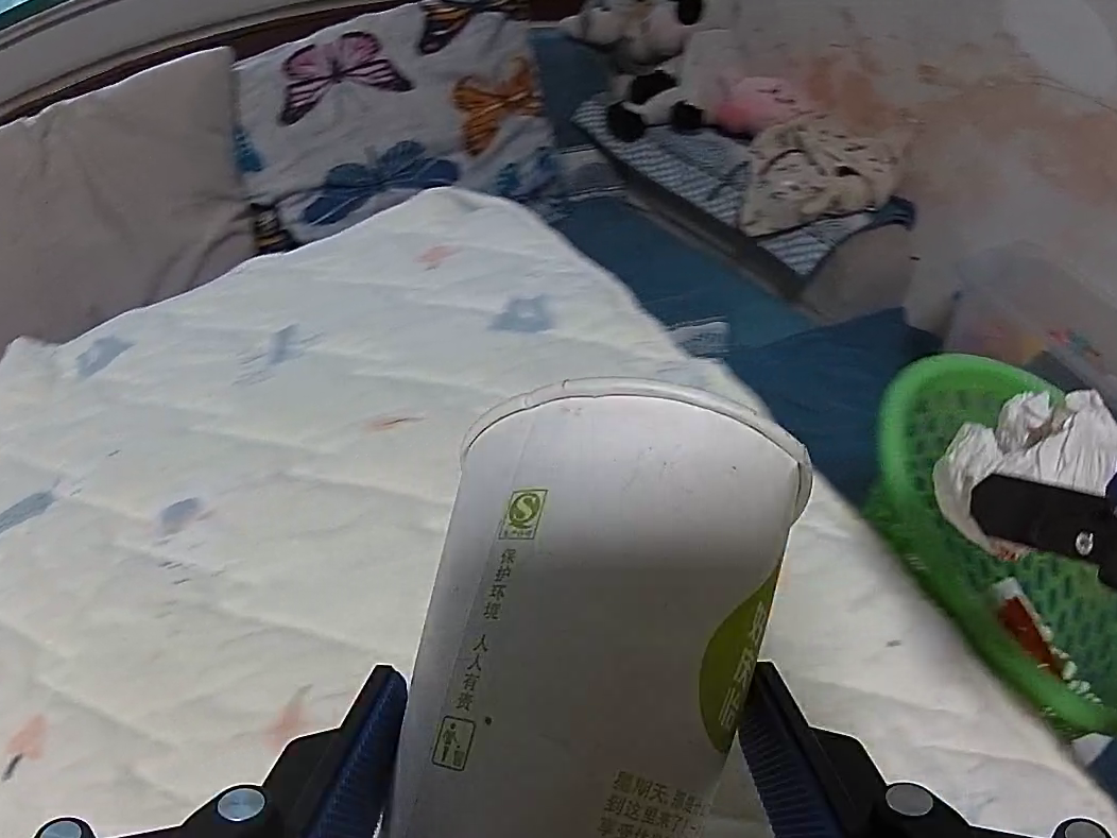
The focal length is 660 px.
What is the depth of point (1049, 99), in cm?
61.0
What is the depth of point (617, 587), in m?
0.097
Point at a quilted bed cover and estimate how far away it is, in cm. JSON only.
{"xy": [136, 561], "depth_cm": 25.3}
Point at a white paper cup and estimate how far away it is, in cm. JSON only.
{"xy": [620, 518], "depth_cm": 10.1}
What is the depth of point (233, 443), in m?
0.304
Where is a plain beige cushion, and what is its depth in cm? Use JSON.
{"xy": [106, 202], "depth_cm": 71.9}
